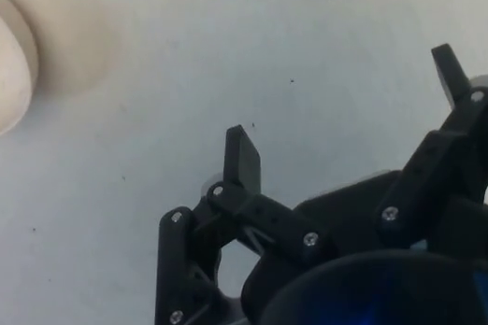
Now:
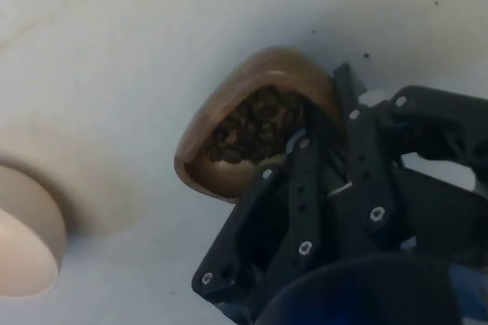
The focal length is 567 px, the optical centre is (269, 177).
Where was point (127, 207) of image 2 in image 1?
[105, 61]
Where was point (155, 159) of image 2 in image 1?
[153, 2]
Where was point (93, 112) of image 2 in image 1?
out of view
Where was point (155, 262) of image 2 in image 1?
[117, 136]
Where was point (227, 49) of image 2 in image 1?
out of view
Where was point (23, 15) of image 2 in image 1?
out of view
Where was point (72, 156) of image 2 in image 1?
out of view
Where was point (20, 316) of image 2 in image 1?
out of view
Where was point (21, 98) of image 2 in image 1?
out of view
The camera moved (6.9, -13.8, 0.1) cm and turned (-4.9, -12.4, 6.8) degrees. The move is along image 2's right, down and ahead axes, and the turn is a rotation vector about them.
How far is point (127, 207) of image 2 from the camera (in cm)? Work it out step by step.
Match in image 1: (105, 61)
Lens distortion: small
With the camera's turn undone = (105, 61) rotated by (4.9, 12.4, -6.8) degrees = (215, 28)
Parallax in y = 28 - 207 = -179 px
Pixels from centre = 28 - 177 = -149 px
Depth = (focal length * move down - pixels from centre * move ahead) / parallax = (567 * (-13.8) - (-149) * 0.1) / (-179) = (-7824.6 - (-14.9)) / (-179) = -7809.7 / (-179) = 43.6 cm
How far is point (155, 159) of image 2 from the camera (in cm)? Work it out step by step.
Match in image 1: (153, 2)
Lens distortion: small
With the camera's turn undone = (153, 2) rotated by (4.9, 12.4, -6.8) degrees = (253, -40)
Parallax in y = -40 - 159 = -199 px
Pixels from centre = -40 - 177 = -217 px
Depth = (focal length * move down - pixels from centre * move ahead) / parallax = (567 * (-13.8) - (-217) * 0.1) / (-199) = (-7824.6 - (-21.7)) / (-199) = -7802.9 / (-199) = 39.2 cm
